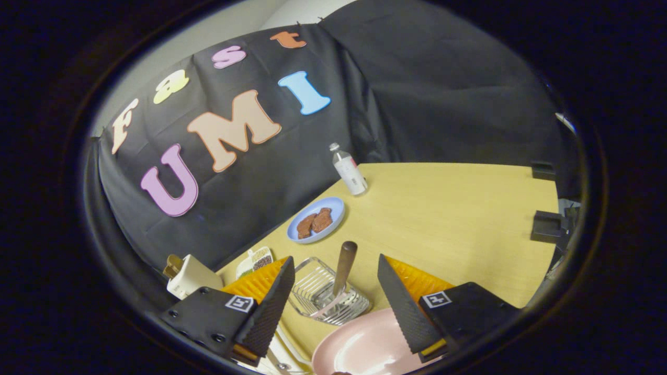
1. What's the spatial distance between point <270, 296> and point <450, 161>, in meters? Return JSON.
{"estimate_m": 1.067}
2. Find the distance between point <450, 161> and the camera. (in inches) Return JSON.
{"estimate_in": 32.4}
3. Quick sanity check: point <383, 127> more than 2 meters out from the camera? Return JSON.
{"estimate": false}
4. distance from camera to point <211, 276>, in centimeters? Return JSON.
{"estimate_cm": 38.4}
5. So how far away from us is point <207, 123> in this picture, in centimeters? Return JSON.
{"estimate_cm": 58.7}
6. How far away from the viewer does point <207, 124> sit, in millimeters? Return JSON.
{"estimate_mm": 588}
